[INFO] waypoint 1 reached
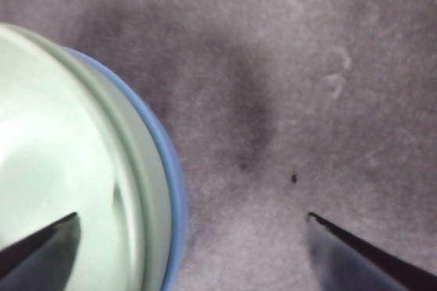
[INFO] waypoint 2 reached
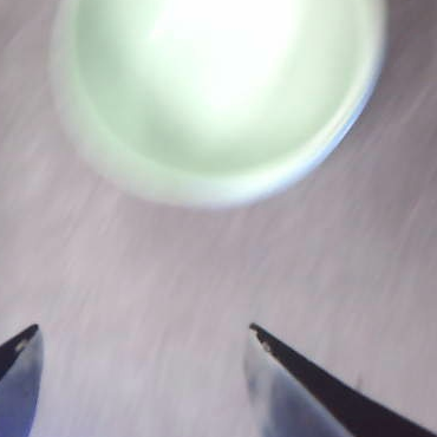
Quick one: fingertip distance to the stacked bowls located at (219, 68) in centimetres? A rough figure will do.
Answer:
About 22 centimetres.
